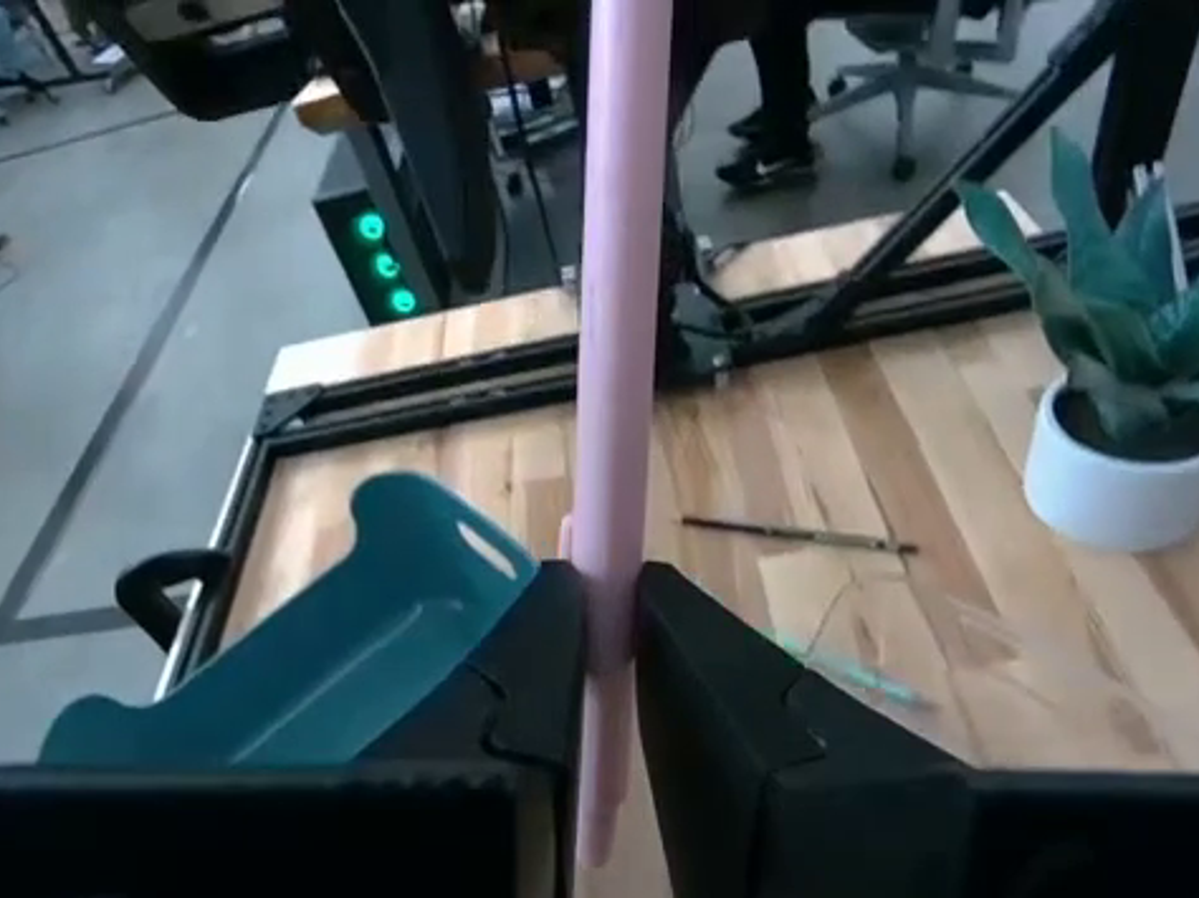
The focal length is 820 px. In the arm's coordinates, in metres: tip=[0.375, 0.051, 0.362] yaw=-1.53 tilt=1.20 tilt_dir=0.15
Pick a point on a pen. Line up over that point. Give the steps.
Pen: at (618, 380)
Spot straight below the gripper: (622, 605)
Error right in the image: about 0.006 m
Error up in the image: about 0.007 m
Image right, in the arm's axes = (cos(yaw), sin(yaw)) = (cos(-1.53), sin(-1.53)) = (0.041, -0.999)
Image up, in the arm's axes = (-sin(yaw), cos(yaw)) = (0.999, 0.041)
Move = error right * image right + error up * image up = 0.006 * (0.041, -0.999) + 0.007 * (0.999, 0.041) = (0.007, -0.006) m
Goal = tip + move = (0.375, 0.051) + (0.007, -0.006) = (0.382, 0.045) m
Distance to move = sqrt(0.007^2 + (-0.006)^2) = 0.009 m
Lined up before moving (within 0.02 m)? 0.009 < 0.02, so yes
